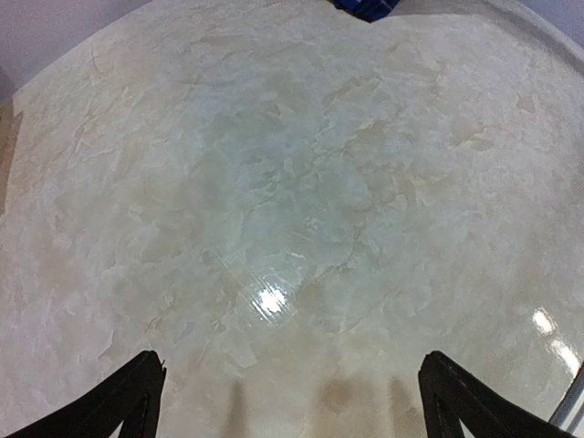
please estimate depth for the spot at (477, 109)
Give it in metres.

0.260m

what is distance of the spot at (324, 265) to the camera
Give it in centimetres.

20.5cm

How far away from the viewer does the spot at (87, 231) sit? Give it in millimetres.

224mm

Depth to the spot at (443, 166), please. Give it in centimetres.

23.3cm

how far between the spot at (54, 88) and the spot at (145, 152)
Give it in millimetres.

233mm

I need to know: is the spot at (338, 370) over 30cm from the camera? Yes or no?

No

